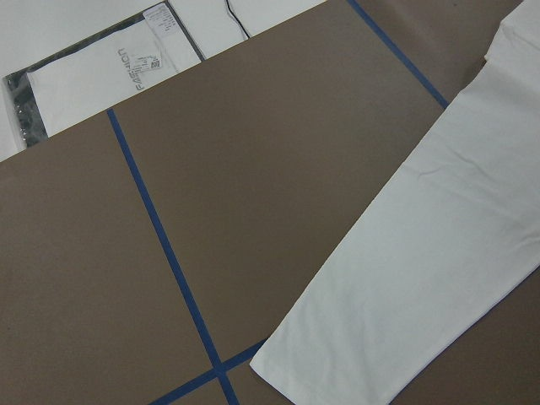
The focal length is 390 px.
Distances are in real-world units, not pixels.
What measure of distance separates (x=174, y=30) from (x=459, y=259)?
2.136 feet

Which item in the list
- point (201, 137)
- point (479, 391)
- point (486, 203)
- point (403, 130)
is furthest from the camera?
point (201, 137)

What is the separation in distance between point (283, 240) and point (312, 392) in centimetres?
16.7

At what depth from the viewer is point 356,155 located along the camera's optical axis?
50.0 cm

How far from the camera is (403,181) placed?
0.478m

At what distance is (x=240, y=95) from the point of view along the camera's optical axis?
0.558 metres

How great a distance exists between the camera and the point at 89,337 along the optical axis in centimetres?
45.1

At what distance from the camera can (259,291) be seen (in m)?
0.448

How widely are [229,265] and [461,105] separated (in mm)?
361

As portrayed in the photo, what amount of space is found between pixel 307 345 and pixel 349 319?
53 mm

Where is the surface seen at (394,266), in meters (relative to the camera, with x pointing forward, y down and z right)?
(0.441, 0.069, 0.139)

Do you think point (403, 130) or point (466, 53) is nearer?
point (403, 130)

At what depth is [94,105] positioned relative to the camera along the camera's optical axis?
0.713 meters

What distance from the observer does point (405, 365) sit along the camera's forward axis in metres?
0.402

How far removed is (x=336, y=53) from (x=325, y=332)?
386 millimetres

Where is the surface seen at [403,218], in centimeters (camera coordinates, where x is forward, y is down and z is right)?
(46.1, 1.7, 15.6)

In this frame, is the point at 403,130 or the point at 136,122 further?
the point at 136,122

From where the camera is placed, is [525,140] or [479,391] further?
[525,140]

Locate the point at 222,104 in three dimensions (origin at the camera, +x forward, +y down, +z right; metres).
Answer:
(0.556, -0.142, -0.068)

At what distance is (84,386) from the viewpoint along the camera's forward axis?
43.1cm

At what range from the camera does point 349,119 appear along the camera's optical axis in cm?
52.2

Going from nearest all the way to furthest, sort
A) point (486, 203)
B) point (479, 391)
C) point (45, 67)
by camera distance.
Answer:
point (479, 391) < point (486, 203) < point (45, 67)

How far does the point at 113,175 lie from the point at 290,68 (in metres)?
0.290
